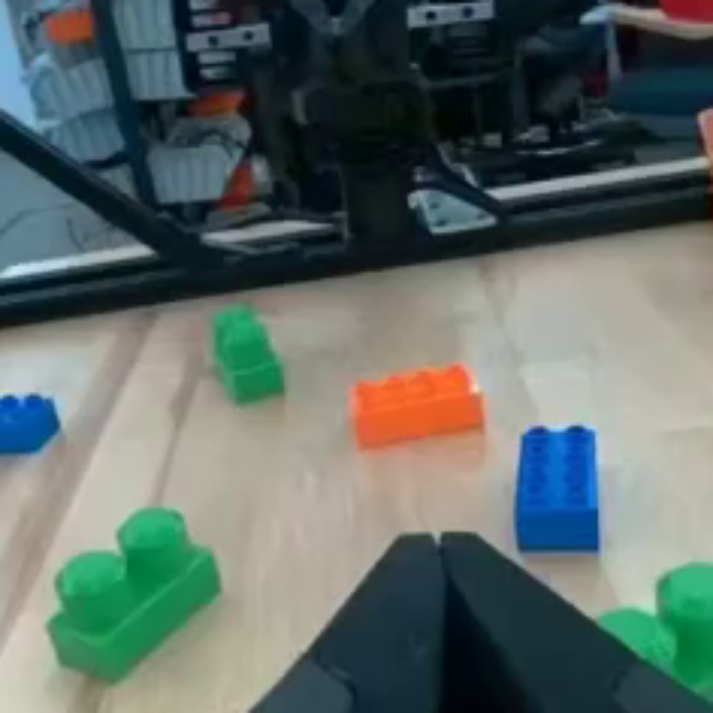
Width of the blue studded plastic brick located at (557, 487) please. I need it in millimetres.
30 millimetres

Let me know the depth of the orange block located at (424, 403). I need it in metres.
0.475 metres

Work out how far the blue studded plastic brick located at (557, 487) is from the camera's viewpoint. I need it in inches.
15.1 inches

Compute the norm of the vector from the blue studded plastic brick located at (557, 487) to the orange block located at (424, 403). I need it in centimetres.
10.6 centimetres

